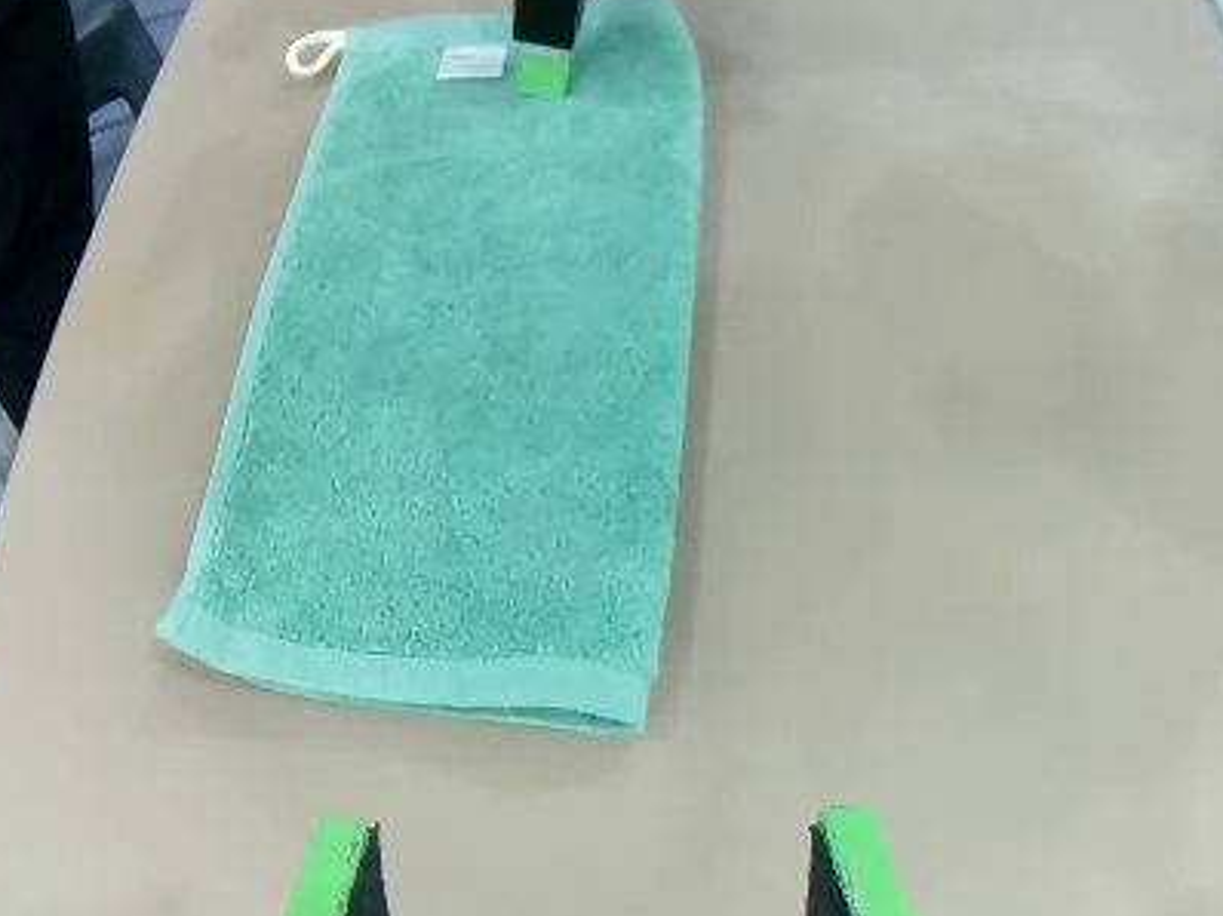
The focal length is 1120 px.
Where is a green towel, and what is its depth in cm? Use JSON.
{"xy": [447, 499], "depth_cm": 40.6}
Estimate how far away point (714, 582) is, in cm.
40.1
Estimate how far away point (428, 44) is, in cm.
51.7
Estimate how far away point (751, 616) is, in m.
0.40
